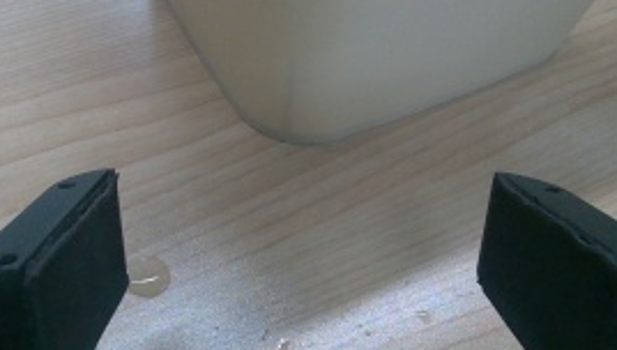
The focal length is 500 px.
Input: Estimate the distance between the camera and the spot at (482, 268). In mm, please. Just the number.
Output: 111
Input: Are the camera and the spot at (599, 233) less than 100 millimeters apart? Return a boolean.
Output: true
Input: i need the depth for the spot at (217, 33)
In mm, please. Just the number.
Output: 162
Input: Which is nearer to the camera, would you say: the spot at (468, 222) or the spot at (270, 341)?
Output: spot at (270, 341)
Input: Give me the depth of the spot at (602, 215). In mm, please. Just the number.
Output: 87
Input: distance between the spot at (217, 33) and the spot at (468, 222), in mm? Just the number.
Output: 99
